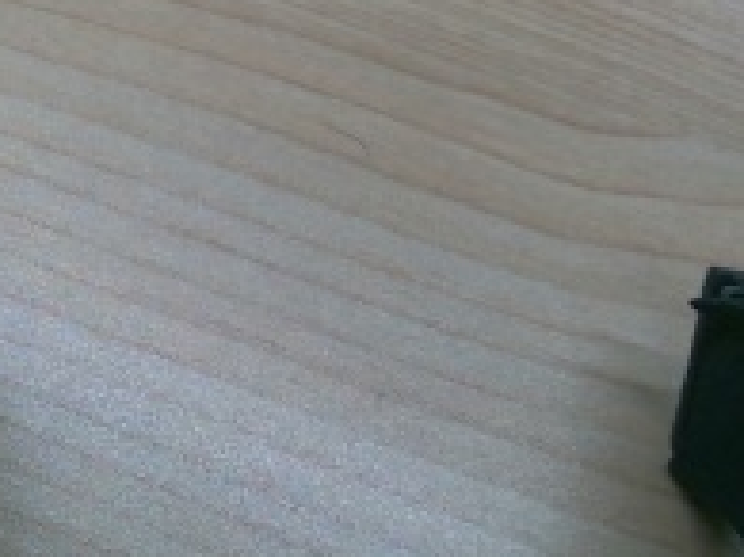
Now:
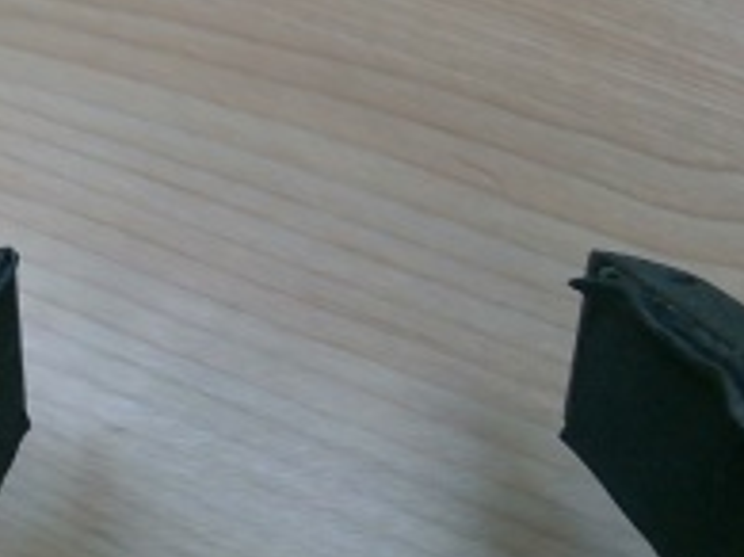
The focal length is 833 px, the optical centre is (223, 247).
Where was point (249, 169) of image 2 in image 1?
[70, 135]
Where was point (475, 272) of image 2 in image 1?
[331, 259]
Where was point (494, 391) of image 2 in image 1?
[345, 405]
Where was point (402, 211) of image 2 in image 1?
[249, 185]
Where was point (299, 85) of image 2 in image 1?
[137, 34]
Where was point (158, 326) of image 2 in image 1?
out of view
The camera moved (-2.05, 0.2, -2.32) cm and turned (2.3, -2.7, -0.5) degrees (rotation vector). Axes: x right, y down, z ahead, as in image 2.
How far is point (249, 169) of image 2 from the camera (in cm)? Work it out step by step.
Same point in image 1: (70, 135)
Lens distortion: small
With the camera's turn undone = (70, 135) rotated by (-2.3, 2.7, 0.5) degrees = (112, 168)
Parallax in x = 112 - 249 = -137 px
Pixels from centre = 112 - 223 = -111 px
Depth = (focal length × move right - pixels from centre × move ahead) / parallax = (833 × (-2.05) - (-111) × (-2.32)) / (-137) = (-1707.65 - 257.52) / (-137) = -1965.17 / (-137) = 14.3 cm
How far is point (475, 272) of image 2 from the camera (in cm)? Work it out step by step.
Same point in image 1: (331, 259)
Lens distortion: small
With the camera's turn undone = (331, 259) rotated by (-2.3, 2.7, 0.5) degrees = (371, 294)
Parallax in x = 371 - 475 = -104 px
Pixels from centre = 371 - 223 = 148 px
Depth = (focal length × move right - pixels from centre × move ahead) / parallax = (833 × (-2.05) - 148 × (-2.32)) / (-104) = (-1707.65 - (-343.36)) / (-104) = -1364.29 / (-104) = 13.1 cm
